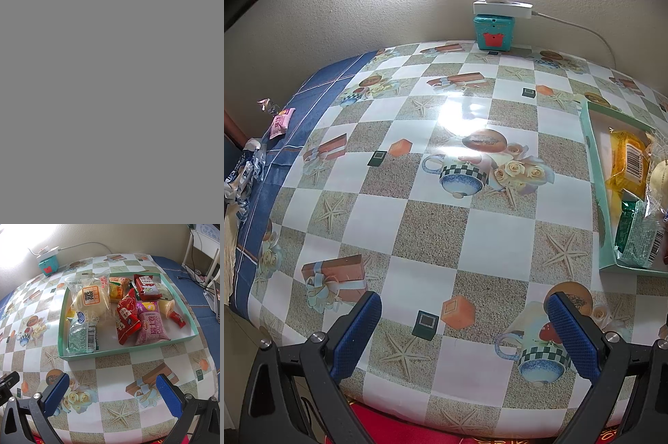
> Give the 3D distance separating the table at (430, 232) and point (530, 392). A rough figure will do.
7 inches
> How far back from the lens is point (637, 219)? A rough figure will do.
5 inches
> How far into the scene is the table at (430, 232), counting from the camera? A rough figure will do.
8 inches
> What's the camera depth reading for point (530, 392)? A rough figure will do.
5 inches
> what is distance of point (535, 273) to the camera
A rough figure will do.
7 inches
